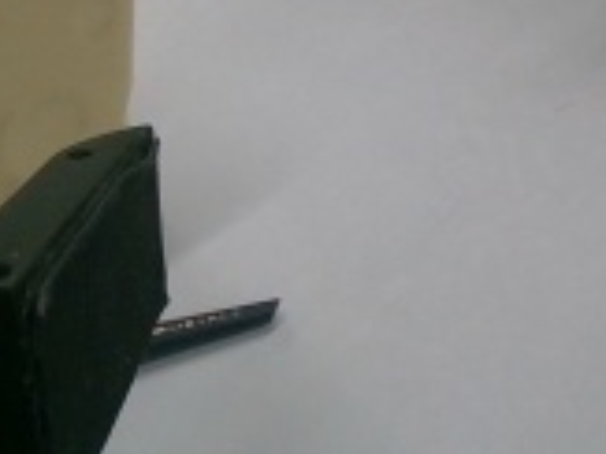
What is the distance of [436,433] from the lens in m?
0.232

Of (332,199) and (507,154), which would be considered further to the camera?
(507,154)

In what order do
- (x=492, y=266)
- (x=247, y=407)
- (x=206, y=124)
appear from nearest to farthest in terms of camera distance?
(x=247, y=407), (x=492, y=266), (x=206, y=124)

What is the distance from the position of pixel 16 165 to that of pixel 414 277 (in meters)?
0.131

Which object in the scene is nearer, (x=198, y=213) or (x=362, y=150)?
(x=198, y=213)

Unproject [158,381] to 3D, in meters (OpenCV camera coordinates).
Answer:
(-0.040, 0.043, 0.232)

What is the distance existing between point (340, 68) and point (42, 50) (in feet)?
0.597

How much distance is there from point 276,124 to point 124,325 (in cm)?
24.5

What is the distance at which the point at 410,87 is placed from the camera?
36.4 centimetres

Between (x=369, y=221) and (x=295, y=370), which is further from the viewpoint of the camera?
(x=369, y=221)

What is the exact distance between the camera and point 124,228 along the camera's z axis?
8.9cm

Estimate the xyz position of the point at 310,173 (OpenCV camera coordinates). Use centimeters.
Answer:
(0.3, -2.1, 31.0)

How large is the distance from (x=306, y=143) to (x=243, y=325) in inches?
3.90

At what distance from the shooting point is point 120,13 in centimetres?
22.8

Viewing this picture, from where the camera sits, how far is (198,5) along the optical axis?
39.3 cm

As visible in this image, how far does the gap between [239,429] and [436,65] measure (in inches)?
8.73

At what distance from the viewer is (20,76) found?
209 mm

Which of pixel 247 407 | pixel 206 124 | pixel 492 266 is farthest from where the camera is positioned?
pixel 206 124

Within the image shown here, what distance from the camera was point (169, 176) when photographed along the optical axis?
298 mm

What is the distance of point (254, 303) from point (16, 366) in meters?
0.181

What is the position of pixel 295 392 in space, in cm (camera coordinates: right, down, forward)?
(-0.2, 4.7, 23.6)

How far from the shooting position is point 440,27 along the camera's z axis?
410 mm

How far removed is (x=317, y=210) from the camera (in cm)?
29.5
